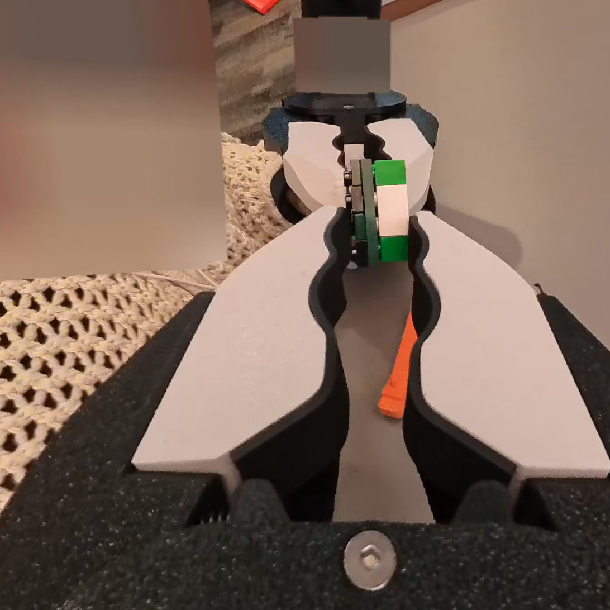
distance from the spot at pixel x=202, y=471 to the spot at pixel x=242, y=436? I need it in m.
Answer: 0.007 m
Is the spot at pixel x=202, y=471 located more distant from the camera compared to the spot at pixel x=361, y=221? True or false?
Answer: False
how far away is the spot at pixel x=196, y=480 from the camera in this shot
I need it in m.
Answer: 0.068 m
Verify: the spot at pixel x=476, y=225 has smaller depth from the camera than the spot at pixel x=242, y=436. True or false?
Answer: False
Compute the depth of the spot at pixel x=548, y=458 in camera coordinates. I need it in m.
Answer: 0.062 m
